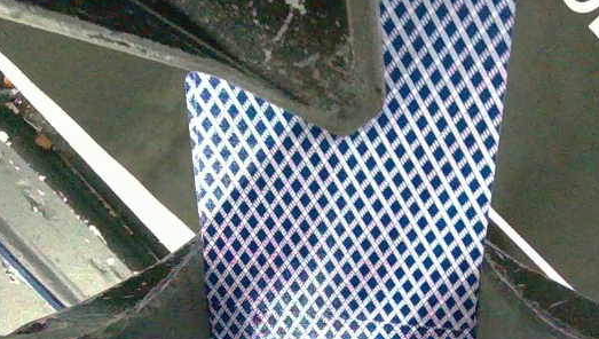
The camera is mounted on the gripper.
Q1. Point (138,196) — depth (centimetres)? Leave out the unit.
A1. 29.7

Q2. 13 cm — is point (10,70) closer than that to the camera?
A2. no

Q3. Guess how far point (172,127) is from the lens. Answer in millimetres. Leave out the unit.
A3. 280

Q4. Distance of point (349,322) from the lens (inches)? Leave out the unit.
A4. 4.5

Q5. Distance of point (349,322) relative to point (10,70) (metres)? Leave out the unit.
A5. 0.267

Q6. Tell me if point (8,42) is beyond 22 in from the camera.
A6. no

